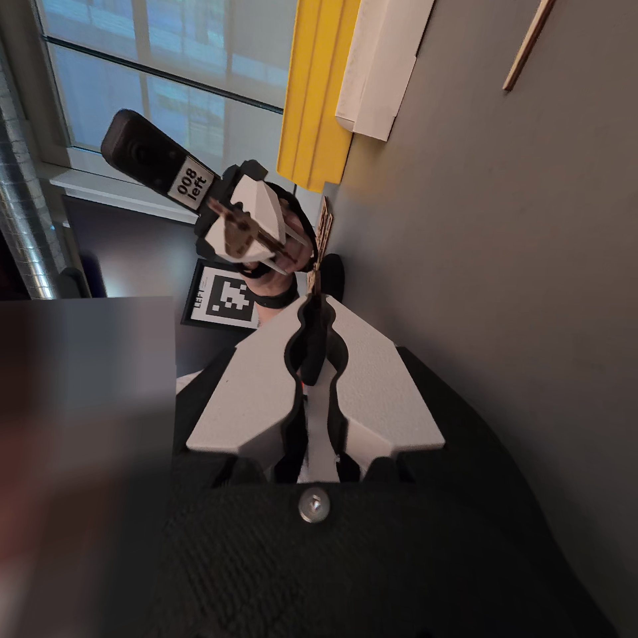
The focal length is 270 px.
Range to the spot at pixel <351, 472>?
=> The camera is 19.9 cm from the spot at pixel <351, 472>.
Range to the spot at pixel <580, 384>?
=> The camera is 6.8 cm from the spot at pixel <580, 384>.
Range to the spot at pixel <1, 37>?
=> The camera is 195.0 cm from the spot at pixel <1, 37>.
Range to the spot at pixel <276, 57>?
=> The camera is 217.0 cm from the spot at pixel <276, 57>.
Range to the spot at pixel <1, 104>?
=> The camera is 174.6 cm from the spot at pixel <1, 104>.
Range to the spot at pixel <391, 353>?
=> The camera is 9.3 cm from the spot at pixel <391, 353>.
